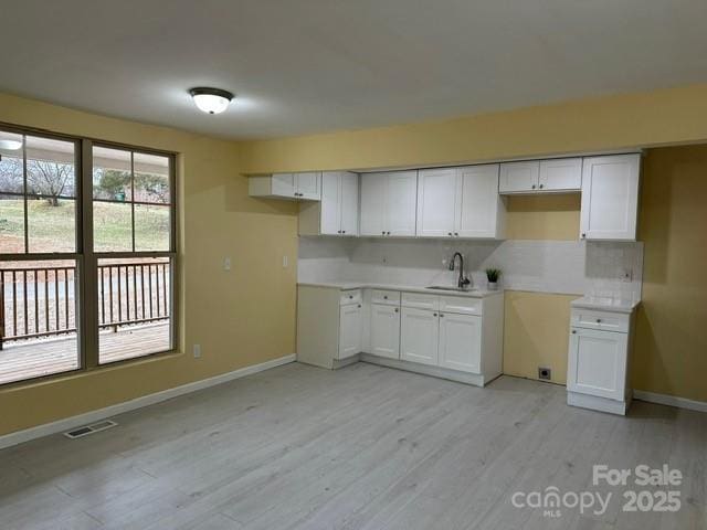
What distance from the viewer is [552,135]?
9.81 feet

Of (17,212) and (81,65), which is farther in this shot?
(17,212)

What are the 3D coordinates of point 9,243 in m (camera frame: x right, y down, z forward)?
(-2.32, -0.15, 3.14)

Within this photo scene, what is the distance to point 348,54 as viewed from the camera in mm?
2225

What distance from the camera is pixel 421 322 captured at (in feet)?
15.9

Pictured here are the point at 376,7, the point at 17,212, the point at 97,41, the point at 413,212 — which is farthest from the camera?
the point at 413,212

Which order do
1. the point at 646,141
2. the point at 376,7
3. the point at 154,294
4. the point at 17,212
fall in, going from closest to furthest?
the point at 376,7 → the point at 646,141 → the point at 17,212 → the point at 154,294

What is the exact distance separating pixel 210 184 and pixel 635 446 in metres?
3.99

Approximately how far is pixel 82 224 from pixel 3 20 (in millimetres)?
1810

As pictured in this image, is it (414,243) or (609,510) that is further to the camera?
(414,243)

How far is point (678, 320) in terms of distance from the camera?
401cm

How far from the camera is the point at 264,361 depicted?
4.95m

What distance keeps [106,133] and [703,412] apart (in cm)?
531

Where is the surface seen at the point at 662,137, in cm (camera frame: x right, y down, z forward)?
(177, -73, 267)

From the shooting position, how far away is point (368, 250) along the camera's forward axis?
230 inches

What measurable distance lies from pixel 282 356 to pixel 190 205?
195 centimetres

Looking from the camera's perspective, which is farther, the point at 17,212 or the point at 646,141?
the point at 17,212

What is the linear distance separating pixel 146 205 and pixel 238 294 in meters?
1.21

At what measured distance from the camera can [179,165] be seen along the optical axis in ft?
13.4

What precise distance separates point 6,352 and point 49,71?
3.67 metres

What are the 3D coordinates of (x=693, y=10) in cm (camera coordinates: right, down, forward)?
(126, -94, 173)

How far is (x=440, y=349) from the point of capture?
470cm

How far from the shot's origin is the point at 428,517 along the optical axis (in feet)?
7.87
